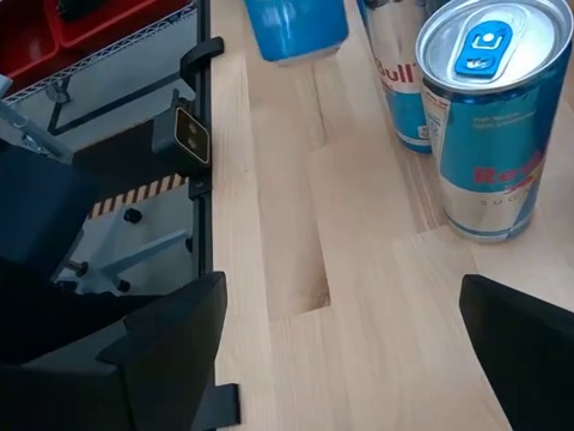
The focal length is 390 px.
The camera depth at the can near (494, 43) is 0.138 m.
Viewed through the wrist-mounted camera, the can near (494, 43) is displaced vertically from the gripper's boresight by 0.066 m up.
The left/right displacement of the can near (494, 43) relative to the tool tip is 0.057 m right.
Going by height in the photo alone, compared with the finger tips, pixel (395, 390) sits lower.
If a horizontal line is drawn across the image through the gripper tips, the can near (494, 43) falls above it.
